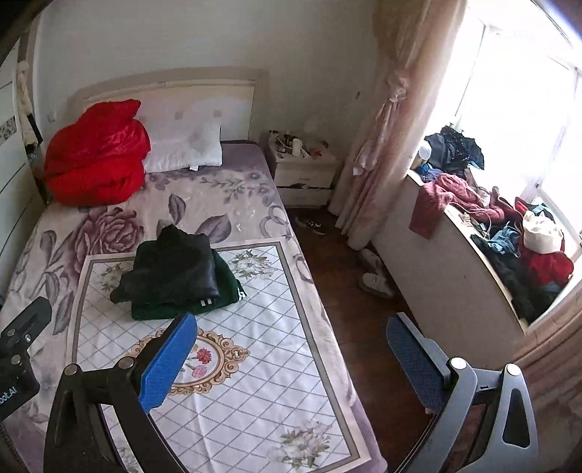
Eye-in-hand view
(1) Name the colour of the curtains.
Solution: Pale pink
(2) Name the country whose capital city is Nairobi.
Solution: Kenya
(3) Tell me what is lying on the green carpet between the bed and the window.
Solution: The floor there is brown rather than green carpet, and some footwear is lying on it.
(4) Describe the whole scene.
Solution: This is a bedroom with a bed under a floral, quilted cover, with bedding at its head and dark clothing lying on top. A small bedside cabinet stands in the corner, and a bright window with a sill piled with clothes is on the right. Parts of black and blue grippers show along the lower edge of the view.
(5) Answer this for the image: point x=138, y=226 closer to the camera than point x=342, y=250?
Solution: yes
